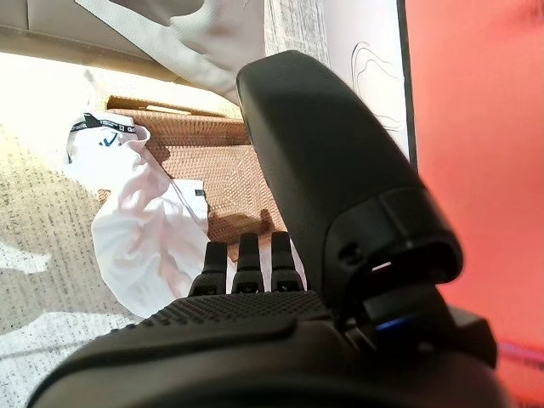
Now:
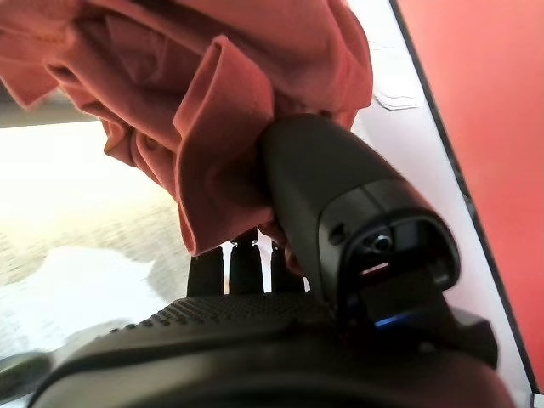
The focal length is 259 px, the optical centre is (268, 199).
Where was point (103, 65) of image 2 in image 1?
out of view
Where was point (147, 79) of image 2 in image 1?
out of view
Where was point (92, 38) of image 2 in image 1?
out of view
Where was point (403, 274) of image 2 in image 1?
on the gripper
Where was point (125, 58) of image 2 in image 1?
out of view
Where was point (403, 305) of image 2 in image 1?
on the gripper
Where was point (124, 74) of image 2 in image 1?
out of view
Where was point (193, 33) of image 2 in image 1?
out of view
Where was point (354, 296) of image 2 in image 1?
on the gripper
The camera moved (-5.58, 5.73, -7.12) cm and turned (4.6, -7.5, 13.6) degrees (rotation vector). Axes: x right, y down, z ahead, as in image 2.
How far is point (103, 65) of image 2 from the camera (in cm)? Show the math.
Same point in image 1: out of view, so can't triangulate
Depth ≈ 9.8 cm
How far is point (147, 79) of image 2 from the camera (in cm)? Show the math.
Same point in image 1: out of view, so can't triangulate
Depth ≈ 10.1 cm
